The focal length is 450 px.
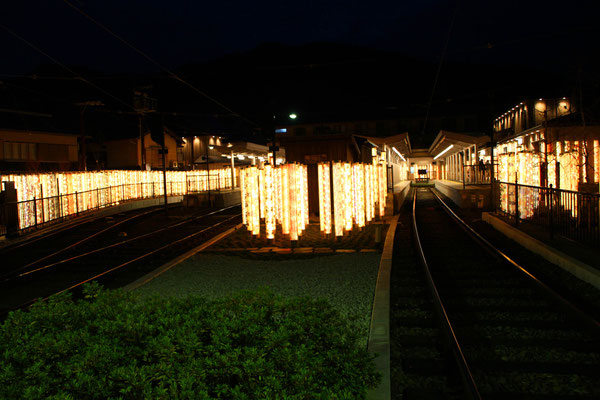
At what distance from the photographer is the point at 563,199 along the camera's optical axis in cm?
1159

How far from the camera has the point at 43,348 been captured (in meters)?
3.64

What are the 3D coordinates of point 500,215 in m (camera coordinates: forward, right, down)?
(17.33, 7.78, 0.60)

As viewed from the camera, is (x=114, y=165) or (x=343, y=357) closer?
(x=343, y=357)

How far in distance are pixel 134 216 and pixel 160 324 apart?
20716 millimetres

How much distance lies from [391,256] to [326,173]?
327 centimetres

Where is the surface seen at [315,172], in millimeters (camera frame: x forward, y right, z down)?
(19422, 674, -1196)

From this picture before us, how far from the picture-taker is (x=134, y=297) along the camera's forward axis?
5.17m

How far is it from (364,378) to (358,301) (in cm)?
360

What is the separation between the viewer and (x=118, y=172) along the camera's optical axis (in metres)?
28.2

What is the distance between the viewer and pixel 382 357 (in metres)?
4.79

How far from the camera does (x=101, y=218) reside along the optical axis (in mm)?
23469

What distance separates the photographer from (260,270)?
33.9ft

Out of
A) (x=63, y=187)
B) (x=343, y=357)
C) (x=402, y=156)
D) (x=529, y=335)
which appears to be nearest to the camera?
(x=343, y=357)

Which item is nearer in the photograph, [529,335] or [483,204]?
[529,335]

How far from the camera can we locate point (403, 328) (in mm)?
6148

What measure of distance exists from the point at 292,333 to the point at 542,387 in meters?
2.56

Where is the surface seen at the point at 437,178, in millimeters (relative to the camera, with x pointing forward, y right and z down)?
(64500, 19853, -3104)

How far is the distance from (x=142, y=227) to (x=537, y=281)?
16799 mm

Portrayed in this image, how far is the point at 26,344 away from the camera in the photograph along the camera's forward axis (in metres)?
3.73

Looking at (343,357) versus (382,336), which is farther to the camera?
(382,336)

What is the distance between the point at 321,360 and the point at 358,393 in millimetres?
381

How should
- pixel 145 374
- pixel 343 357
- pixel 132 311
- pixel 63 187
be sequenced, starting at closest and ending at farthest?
pixel 145 374, pixel 343 357, pixel 132 311, pixel 63 187
